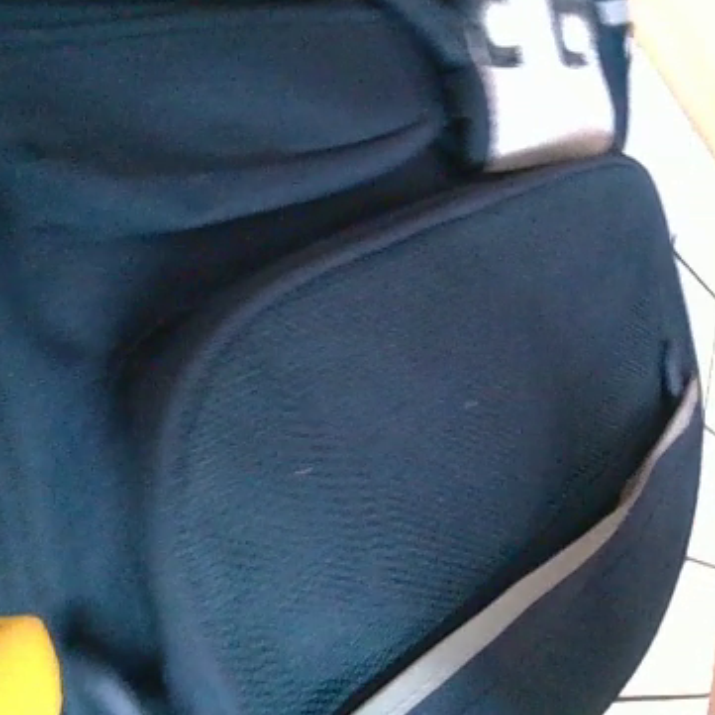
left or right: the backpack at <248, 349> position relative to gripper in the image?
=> Left.
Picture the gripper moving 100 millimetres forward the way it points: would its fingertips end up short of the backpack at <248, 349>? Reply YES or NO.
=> NO.
